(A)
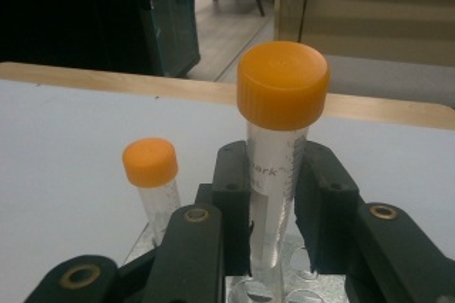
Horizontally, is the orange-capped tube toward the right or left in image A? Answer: Left.
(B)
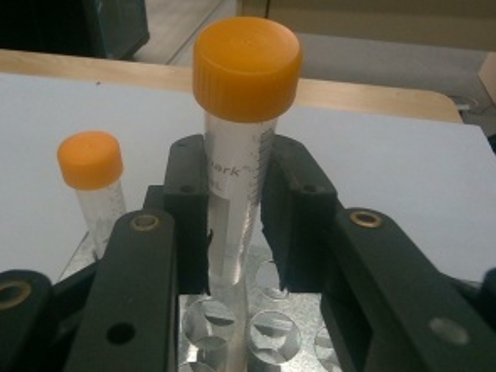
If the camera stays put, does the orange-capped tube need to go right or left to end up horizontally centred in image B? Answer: Right.
